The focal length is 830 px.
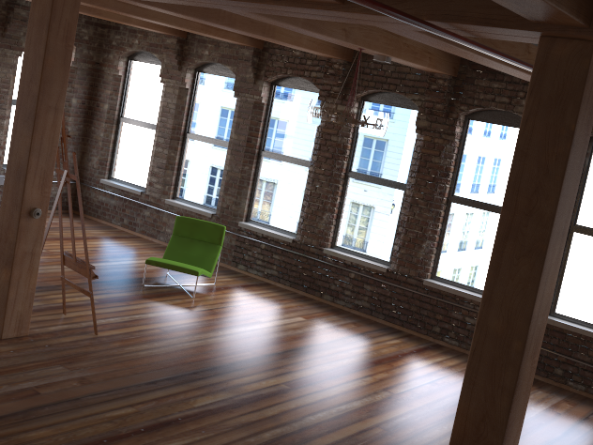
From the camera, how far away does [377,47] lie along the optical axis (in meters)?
8.25

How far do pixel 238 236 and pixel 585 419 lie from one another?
5.28 meters

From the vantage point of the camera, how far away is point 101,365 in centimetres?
706

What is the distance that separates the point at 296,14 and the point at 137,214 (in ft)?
25.5

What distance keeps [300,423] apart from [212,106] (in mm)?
6617

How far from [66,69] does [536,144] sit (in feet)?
13.9

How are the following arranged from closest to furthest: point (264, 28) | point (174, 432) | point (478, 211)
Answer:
point (174, 432)
point (264, 28)
point (478, 211)

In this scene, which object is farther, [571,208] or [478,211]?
[478,211]

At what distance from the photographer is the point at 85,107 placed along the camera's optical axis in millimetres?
13442

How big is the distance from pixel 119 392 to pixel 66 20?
3129 millimetres

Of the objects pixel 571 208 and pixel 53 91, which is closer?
pixel 571 208

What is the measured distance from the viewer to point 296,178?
11.4m

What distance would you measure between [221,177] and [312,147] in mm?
1628

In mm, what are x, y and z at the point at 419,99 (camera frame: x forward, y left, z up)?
(10102, -1489, 1495)

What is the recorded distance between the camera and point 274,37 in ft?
30.3

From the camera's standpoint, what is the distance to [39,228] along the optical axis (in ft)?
23.7

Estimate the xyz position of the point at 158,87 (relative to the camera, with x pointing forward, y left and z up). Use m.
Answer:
(12.91, 2.18, 2.12)

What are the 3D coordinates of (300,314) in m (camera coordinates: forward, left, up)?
(10.08, -0.05, -1.11)

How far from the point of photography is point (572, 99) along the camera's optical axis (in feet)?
14.4

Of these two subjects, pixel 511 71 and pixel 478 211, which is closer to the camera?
pixel 511 71

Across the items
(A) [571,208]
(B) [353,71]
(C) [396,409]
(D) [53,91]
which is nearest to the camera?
(A) [571,208]

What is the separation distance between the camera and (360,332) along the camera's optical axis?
387 inches

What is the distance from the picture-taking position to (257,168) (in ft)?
38.6
